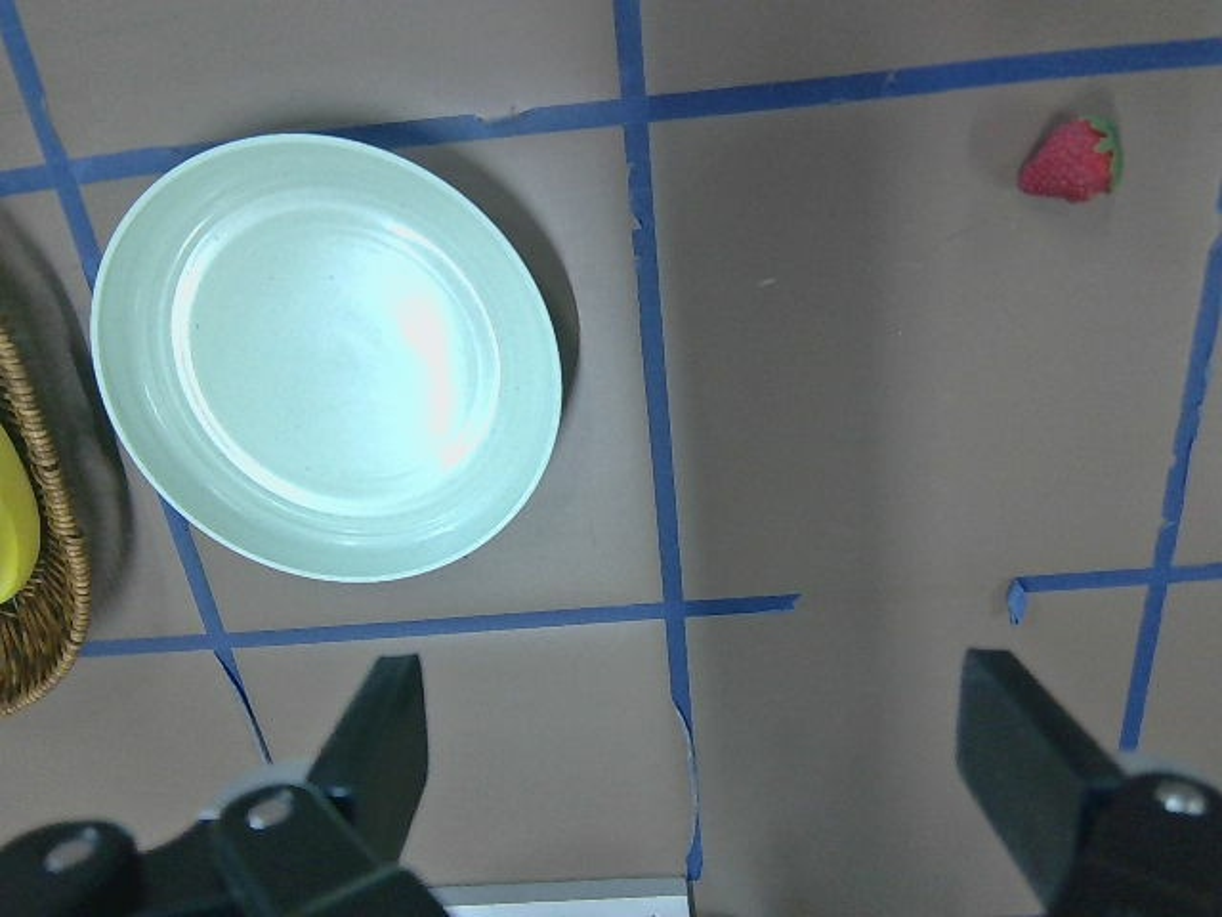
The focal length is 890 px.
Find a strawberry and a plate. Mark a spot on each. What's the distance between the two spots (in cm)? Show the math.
Strawberry: pixel (1075, 163), depth ≈ 32.9 cm
Plate: pixel (329, 362), depth ≈ 39.0 cm
Offset across the image ≈ 30.3 cm
Depth offset = 39.0 - 32.9 = 6.1 cm
Distance = sqrt(offset across the image^2 + depth offset^2) = sqrt(30.3^2 + 6.1^2) = 30.9 cm
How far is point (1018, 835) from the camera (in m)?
0.12
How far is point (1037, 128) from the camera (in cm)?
34.9
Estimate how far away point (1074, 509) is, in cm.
41.8
